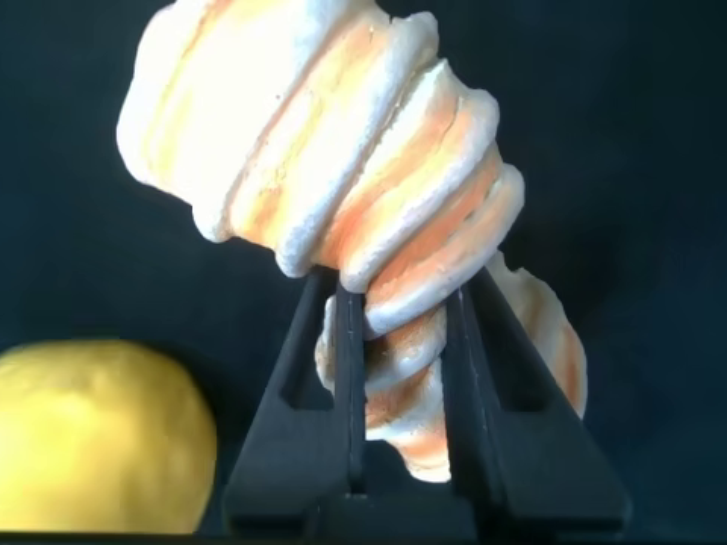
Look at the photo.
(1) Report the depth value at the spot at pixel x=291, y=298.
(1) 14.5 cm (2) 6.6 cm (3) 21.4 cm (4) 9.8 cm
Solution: (1)
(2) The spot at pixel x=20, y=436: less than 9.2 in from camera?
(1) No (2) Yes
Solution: (2)
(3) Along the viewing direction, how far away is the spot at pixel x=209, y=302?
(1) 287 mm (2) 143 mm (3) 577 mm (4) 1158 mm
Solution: (2)
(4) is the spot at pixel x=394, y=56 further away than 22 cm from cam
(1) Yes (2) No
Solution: (2)
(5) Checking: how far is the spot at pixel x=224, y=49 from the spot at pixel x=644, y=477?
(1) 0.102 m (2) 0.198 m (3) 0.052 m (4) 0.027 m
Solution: (2)
